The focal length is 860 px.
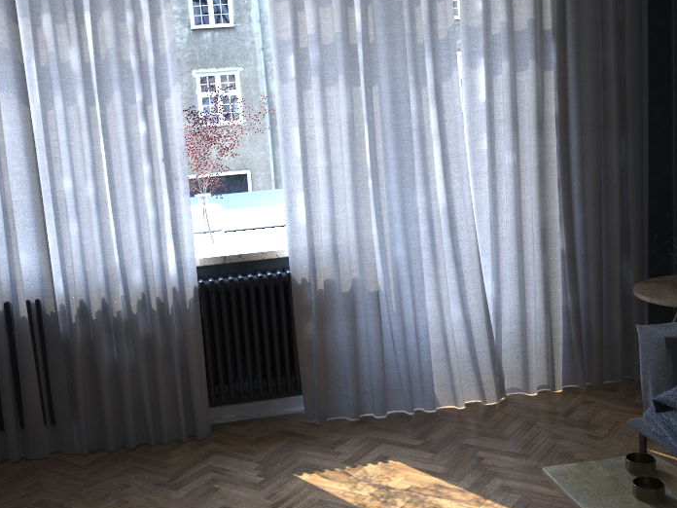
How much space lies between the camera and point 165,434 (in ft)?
13.1

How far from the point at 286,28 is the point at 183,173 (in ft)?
2.62

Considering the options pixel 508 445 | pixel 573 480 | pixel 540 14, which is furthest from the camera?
pixel 540 14

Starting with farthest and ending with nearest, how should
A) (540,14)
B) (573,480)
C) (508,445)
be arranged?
(540,14) > (508,445) > (573,480)

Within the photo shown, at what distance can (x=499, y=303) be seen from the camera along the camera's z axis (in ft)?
13.9

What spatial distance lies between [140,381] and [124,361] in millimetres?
123

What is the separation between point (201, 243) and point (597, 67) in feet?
6.75

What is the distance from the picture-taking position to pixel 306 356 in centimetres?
412

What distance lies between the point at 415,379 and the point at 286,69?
1.61 m

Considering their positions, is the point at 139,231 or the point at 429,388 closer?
the point at 139,231

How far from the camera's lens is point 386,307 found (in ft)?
13.6

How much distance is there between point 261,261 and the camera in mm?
4182

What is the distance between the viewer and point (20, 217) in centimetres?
377

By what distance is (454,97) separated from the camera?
13.3ft

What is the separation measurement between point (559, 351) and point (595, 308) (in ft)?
0.92

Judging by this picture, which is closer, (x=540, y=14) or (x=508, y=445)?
(x=508, y=445)

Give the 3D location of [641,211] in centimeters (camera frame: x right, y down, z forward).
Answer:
(149, -21, 434)

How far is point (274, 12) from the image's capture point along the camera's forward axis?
12.6ft

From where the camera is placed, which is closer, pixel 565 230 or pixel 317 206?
pixel 317 206

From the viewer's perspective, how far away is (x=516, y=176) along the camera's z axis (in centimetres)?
419

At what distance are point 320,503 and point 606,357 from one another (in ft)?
6.12

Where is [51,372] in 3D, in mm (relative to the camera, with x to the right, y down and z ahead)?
(-1311, 539, 3874)

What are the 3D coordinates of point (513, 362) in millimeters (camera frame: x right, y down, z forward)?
(870, 541, 4365)
